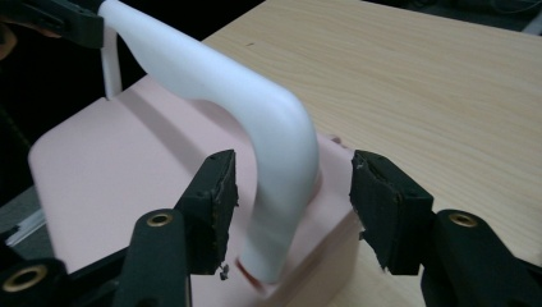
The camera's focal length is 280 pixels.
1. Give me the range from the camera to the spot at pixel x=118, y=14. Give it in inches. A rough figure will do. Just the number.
7
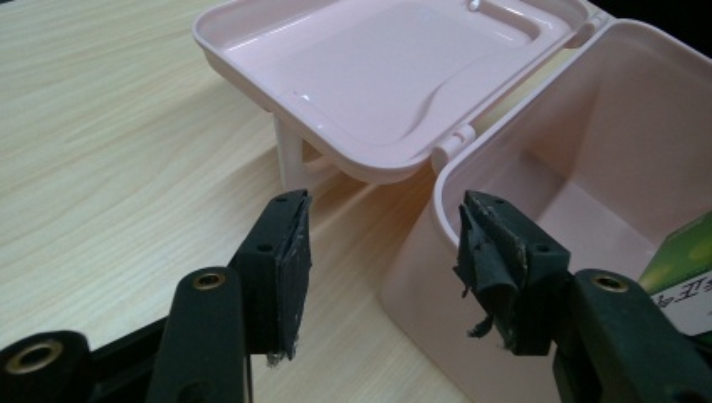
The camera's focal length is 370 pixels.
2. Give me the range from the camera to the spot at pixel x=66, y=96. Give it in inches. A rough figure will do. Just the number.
11
